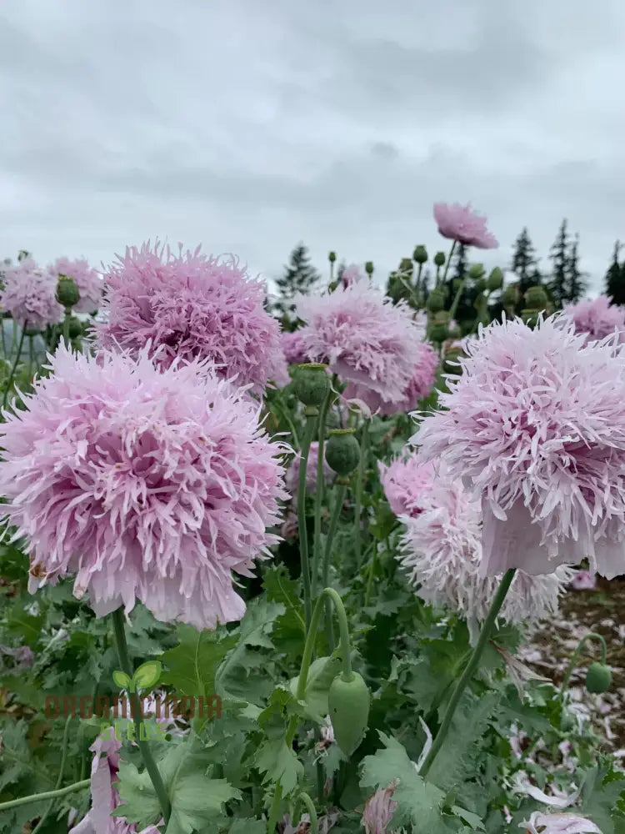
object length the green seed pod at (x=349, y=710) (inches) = 1.2
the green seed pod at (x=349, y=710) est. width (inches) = 0.6
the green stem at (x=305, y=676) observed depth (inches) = 15.3
